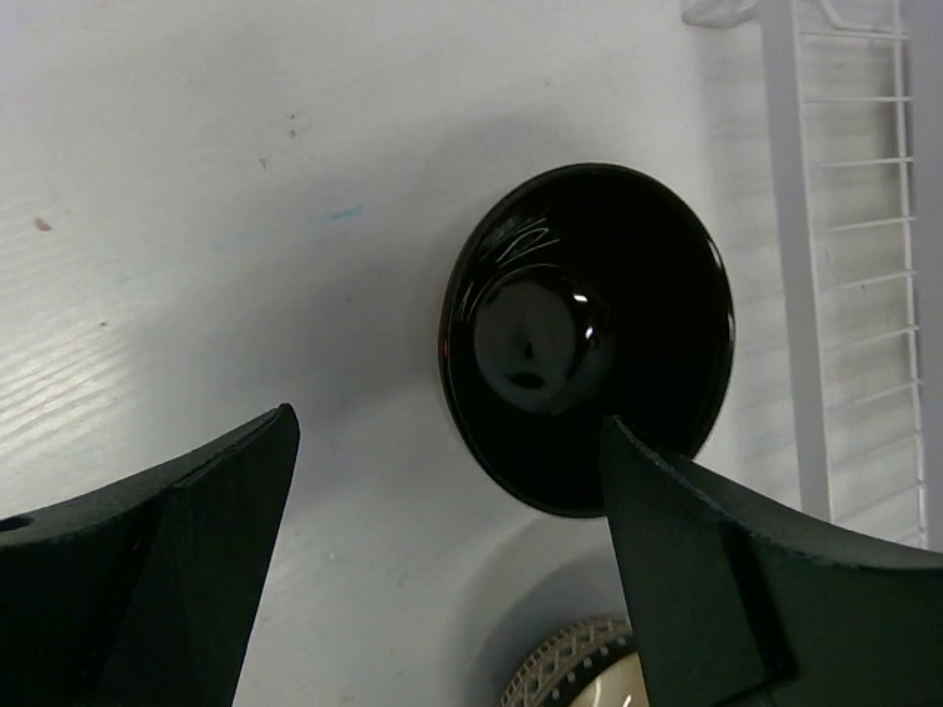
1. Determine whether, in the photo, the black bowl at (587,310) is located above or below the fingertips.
above
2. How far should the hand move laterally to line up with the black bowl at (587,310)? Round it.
right 5 cm
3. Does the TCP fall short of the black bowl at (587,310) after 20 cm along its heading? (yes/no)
no
